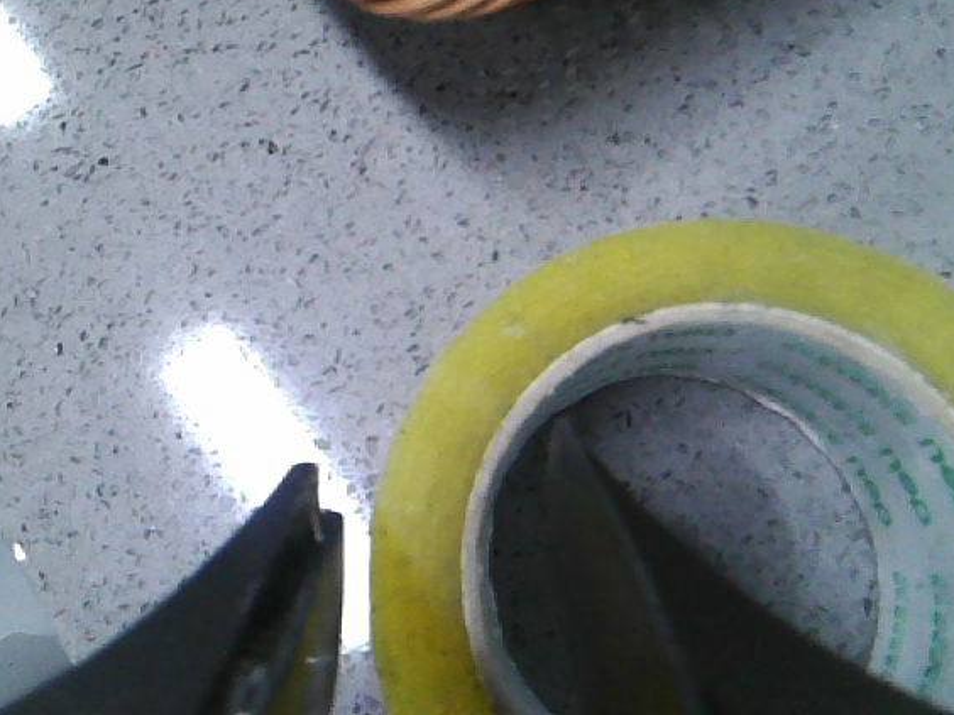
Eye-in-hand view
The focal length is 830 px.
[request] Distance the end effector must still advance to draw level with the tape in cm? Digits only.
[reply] 2.4
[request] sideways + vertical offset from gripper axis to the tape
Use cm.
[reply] right by 6.1, up by 1.9
